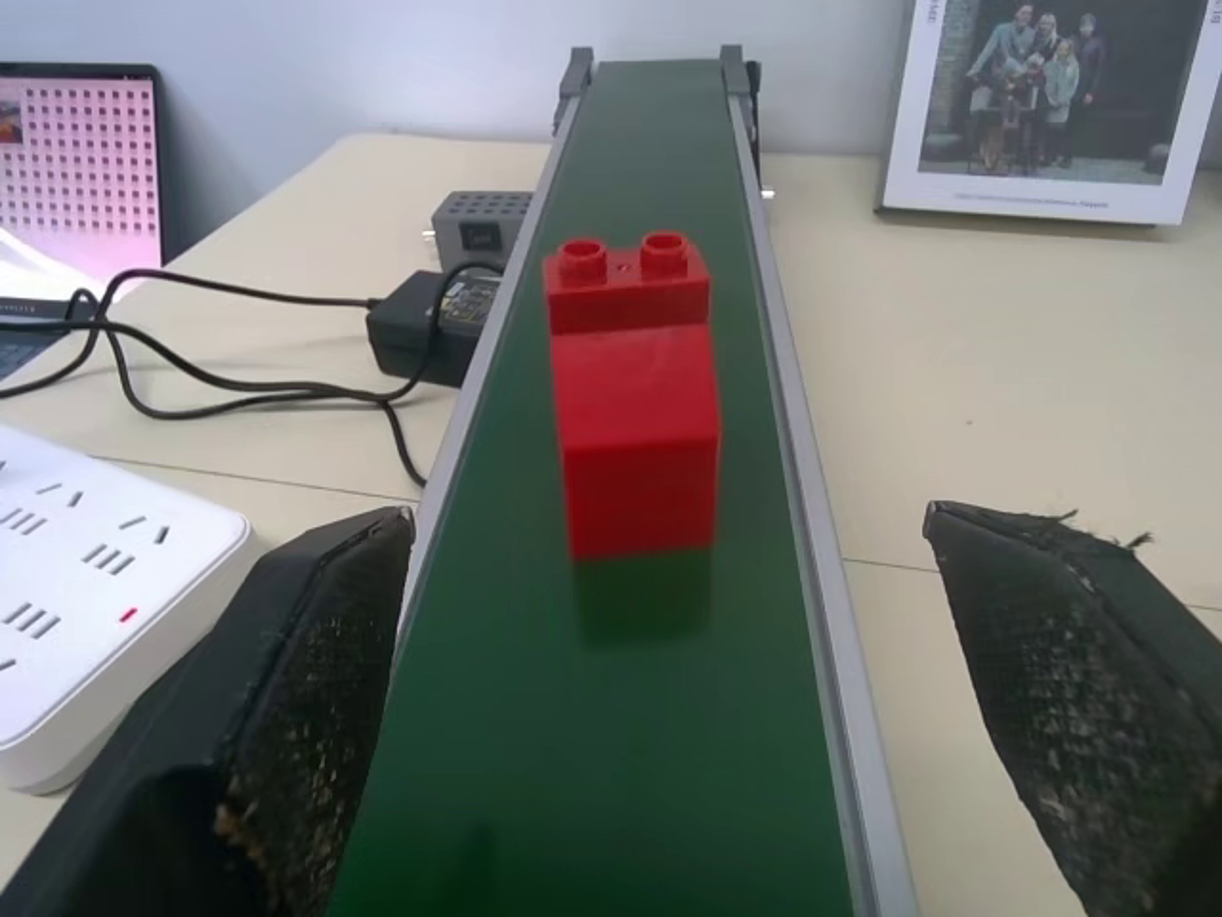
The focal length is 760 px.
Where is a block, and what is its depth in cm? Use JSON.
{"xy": [655, 285], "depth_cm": 15.3}
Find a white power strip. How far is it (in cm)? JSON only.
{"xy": [121, 568], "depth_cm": 23.1}
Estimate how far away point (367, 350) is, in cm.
38.7
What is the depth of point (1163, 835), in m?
0.06
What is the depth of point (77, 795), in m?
0.05
